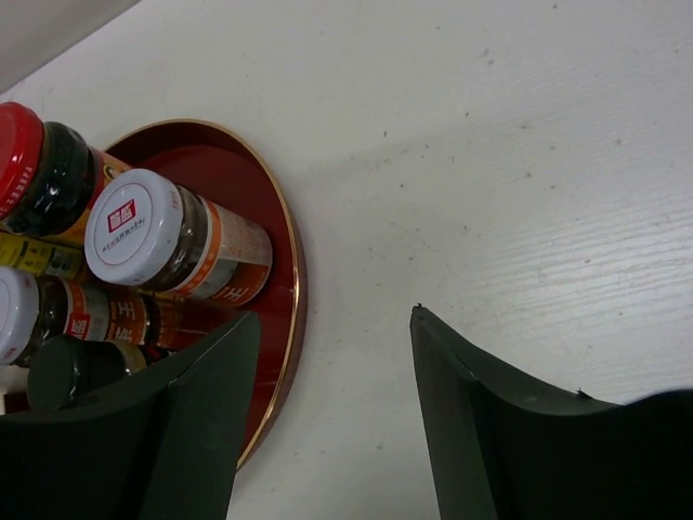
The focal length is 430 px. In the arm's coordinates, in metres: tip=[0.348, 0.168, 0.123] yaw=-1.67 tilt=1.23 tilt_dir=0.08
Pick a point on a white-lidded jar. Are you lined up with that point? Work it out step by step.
White-lidded jar: pixel (157, 237)
Going straight down, the gripper lands at: (423, 348)
Error right in the picture ≈ -0.097 m
Error up in the picture ≈ 0.050 m
Picture right, in the arm's axes = (cos(yaw), sin(yaw)) = (cos(-1.67), sin(-1.67)) = (-0.099, -0.995)
Picture up, in the arm's axes = (-sin(yaw), cos(yaw)) = (0.995, -0.099)
Move = error right × picture right + error up × picture up = -0.097 × (-0.099, -0.995) + 0.050 × (0.995, -0.099) = (0.059, 0.092) m
New position = tip + move = (0.348, 0.168) + (0.059, 0.092) = (0.407, 0.260) m
Distance to move = √(0.059² + 0.092²) = 0.109 m
Lined up (within 0.02 m)? 0.109 ≥ 0.02, so no
